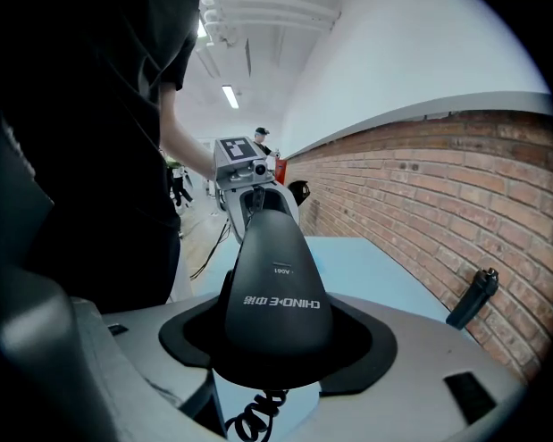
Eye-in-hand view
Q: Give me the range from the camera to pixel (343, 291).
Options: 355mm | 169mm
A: 355mm
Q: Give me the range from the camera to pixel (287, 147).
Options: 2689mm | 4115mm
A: 2689mm
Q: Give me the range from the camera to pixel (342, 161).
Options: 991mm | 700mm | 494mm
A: 991mm
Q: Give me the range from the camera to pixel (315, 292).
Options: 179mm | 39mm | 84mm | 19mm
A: 84mm
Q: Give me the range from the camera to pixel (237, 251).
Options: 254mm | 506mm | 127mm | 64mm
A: 506mm
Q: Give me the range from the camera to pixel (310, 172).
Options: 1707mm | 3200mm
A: 1707mm
